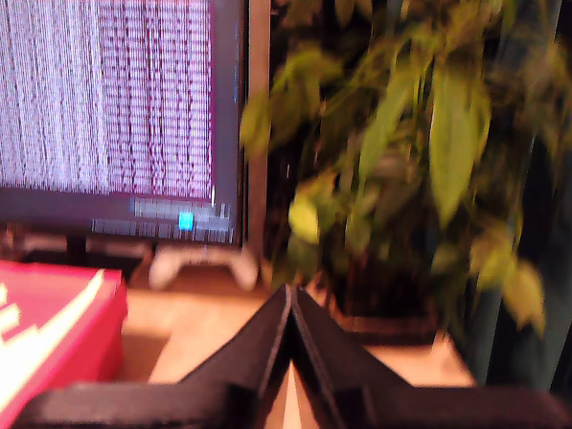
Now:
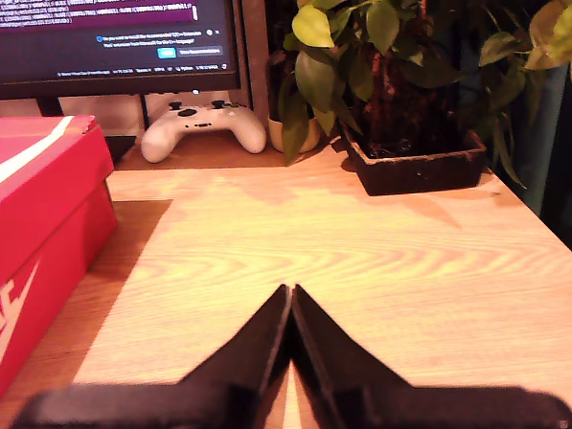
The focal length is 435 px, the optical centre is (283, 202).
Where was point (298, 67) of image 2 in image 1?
[290, 245]
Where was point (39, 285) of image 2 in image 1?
out of view
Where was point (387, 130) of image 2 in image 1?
[360, 290]
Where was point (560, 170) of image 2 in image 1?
[506, 329]
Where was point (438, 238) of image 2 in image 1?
hidden
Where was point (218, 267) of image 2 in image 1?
hidden
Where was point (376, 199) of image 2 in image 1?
hidden
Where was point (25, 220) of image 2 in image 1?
[61, 387]
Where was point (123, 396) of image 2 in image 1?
on the gripper
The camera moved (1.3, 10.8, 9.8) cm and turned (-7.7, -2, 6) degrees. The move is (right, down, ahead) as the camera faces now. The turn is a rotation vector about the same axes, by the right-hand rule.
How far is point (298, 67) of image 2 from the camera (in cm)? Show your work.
Same point in image 1: (290, 245)
Lens distortion: small
With the camera's turn undone = (290, 245) rotated by (7.7, 2, -6) degrees = (307, 185)
Shift in y = 185 - 67 = 118 px
Pixels from centre = 185 - 202 = -17 px
Depth = (focal length * move down - pixels from centre * move ahead) / shift = (435 * 10.8 - (-17) * 9.8) / 118 = (4698 - (-166.6)) / 118 = 4864.6 / 118 = 41.2 cm
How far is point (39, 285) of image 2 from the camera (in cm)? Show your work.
Same point in image 1: out of view, so can't triangulate
Depth by eye: about 30.7 cm
